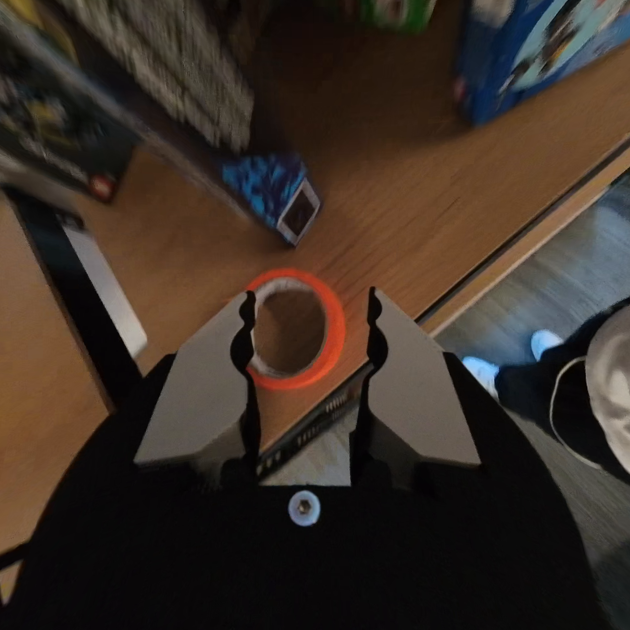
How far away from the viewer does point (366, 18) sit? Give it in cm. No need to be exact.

Around 26 cm

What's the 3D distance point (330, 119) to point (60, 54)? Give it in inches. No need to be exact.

Around 9 in

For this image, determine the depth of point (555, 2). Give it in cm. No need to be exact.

Around 14 cm

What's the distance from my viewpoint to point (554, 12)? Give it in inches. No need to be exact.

Around 6 in

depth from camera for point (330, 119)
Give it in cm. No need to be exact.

Around 26 cm

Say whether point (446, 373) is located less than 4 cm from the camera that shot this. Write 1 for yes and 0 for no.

0

